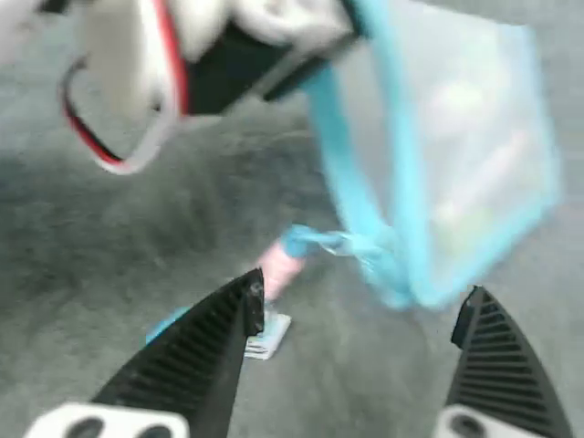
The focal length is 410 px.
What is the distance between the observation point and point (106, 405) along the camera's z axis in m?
0.076

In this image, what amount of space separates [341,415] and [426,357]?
0.063m

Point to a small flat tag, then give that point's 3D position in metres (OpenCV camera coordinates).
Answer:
(265, 340), at (-0.019, 0.064, 0.219)

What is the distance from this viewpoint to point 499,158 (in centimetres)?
25.6

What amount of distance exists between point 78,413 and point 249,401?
15.4 cm

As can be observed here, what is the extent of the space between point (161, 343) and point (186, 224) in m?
0.126

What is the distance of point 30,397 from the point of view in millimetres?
184

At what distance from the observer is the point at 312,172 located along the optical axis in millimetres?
240

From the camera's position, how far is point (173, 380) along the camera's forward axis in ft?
0.283

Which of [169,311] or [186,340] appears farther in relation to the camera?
[169,311]

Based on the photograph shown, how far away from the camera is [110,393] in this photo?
7.9 centimetres

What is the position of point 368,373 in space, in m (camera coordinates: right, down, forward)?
(0.038, 0.088, 0.236)

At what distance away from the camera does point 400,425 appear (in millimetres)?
238

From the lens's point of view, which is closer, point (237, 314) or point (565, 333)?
point (237, 314)

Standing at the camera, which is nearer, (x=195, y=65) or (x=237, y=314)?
(x=195, y=65)

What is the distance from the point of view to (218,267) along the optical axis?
0.217 metres

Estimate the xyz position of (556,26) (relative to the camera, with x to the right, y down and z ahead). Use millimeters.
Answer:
(200, -151, 322)

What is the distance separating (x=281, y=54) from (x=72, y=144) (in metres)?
0.150
